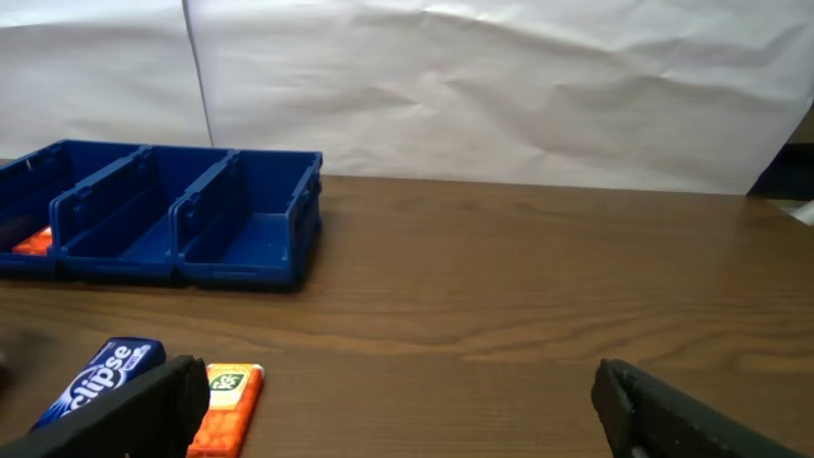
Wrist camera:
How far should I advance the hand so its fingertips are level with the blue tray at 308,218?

269 mm

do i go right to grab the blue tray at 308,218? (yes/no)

no

